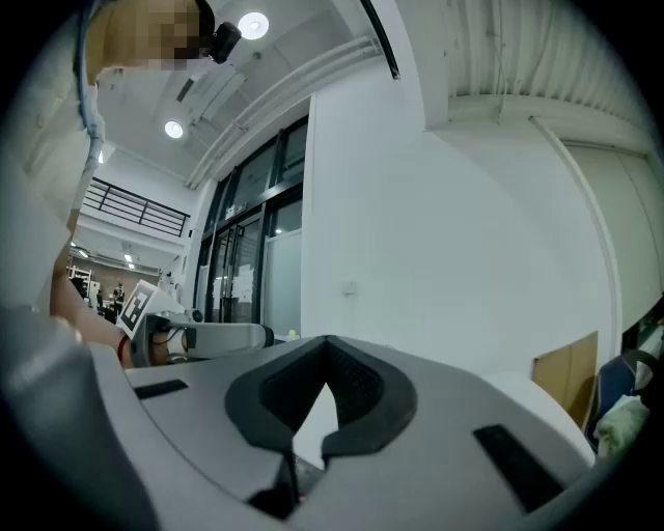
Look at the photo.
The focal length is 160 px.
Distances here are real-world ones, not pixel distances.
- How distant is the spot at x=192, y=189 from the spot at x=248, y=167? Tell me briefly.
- That's roughly 2.84 m.
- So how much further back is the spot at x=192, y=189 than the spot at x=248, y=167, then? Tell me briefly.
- Roughly 0.81 m farther from the camera.
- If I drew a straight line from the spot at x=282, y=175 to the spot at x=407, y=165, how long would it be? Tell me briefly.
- That's roughly 2.20 m.
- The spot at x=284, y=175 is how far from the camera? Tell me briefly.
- I'd say 2.43 m.
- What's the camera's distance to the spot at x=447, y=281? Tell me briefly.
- It's 0.73 m away.
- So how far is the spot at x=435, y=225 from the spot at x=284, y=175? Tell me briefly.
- Around 2.48 m, point to point.
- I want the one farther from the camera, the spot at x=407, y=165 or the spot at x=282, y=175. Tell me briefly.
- Looks like the spot at x=282, y=175.
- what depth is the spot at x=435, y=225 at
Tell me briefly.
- Close to 0.82 m.
